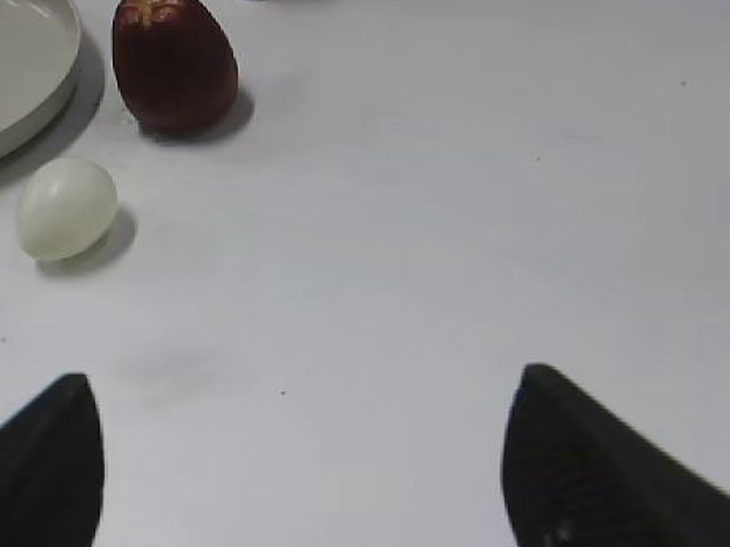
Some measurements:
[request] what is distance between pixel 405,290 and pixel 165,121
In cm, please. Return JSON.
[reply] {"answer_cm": 16.2}
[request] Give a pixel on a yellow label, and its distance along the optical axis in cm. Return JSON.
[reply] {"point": null, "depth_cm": null}
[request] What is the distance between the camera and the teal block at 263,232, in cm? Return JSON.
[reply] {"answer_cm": null}
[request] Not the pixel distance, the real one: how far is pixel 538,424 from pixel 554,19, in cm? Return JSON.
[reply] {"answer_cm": 42.1}
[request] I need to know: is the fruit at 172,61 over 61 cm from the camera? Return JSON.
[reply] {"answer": false}
